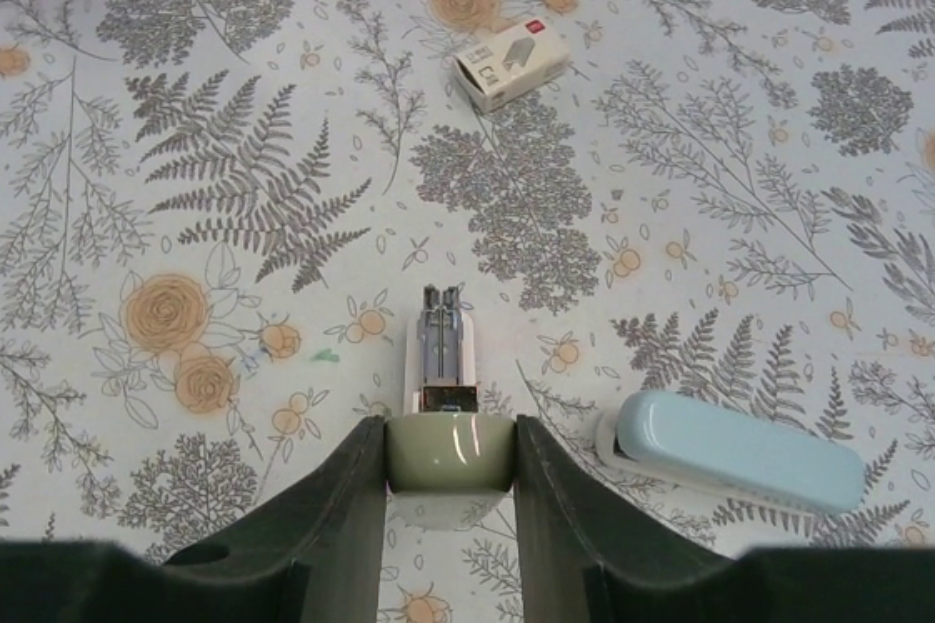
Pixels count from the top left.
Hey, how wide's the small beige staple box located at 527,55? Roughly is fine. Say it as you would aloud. three centimetres
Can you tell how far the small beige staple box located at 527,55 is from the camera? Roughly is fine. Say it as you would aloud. thirty-four centimetres
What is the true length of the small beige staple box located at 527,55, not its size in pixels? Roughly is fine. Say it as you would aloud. six centimetres
